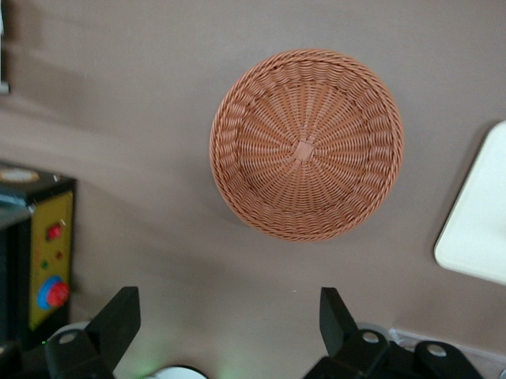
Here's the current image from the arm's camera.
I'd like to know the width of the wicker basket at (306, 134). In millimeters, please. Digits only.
289
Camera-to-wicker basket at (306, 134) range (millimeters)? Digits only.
506
